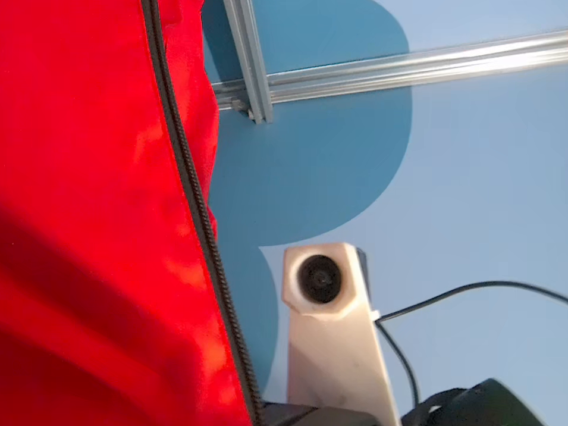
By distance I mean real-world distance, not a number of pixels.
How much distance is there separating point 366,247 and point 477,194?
0.537 feet

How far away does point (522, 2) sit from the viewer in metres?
0.59

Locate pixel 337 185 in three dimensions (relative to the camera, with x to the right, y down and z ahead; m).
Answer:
(0.074, -0.038, 0.659)

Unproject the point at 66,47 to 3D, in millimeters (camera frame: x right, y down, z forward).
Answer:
(-57, -40, 94)

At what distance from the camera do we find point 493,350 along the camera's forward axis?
23.06 inches

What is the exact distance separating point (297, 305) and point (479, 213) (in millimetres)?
501

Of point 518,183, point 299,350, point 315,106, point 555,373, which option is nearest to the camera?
point 299,350

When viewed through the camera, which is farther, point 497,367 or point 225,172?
point 225,172

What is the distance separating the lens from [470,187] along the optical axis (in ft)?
2.09

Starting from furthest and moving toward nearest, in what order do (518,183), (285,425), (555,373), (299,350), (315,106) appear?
(315,106) > (518,183) > (555,373) > (299,350) > (285,425)

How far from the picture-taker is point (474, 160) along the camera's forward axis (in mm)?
647

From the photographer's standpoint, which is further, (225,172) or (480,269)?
(225,172)

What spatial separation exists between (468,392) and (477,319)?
376 mm

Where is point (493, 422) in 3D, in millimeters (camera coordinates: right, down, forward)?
(102, 99, 232)

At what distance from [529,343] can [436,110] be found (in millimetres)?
318

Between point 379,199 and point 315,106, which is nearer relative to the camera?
point 379,199

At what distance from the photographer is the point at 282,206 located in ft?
2.17

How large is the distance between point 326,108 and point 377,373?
55.2 centimetres

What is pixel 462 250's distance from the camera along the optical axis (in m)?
0.62

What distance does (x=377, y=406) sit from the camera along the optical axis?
19.3 centimetres

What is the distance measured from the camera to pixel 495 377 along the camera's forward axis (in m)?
0.58

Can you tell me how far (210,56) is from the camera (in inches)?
23.63

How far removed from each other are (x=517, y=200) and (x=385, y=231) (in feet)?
0.56
